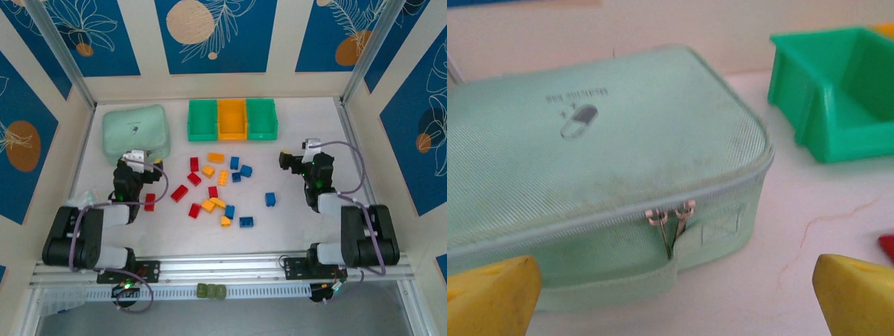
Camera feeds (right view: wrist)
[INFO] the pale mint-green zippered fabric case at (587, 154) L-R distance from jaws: 5.7 centimetres to the left
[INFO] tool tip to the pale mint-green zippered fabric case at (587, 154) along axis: 9.6 centimetres
